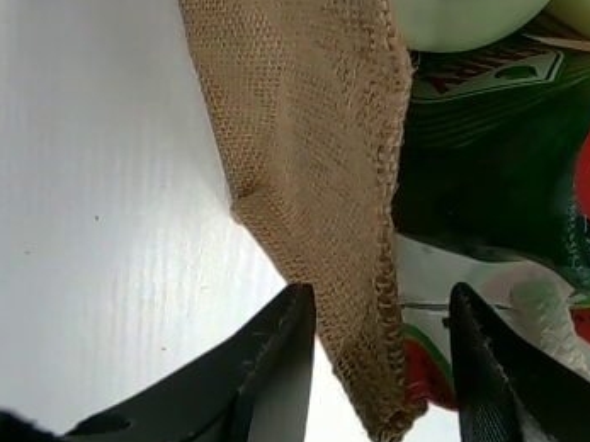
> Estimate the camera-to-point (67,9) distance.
About 23.9 cm
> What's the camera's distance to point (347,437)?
About 31.8 cm
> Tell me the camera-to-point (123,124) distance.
About 25.5 cm
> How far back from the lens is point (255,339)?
About 11.0 cm
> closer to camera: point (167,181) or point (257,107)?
Point (257,107)
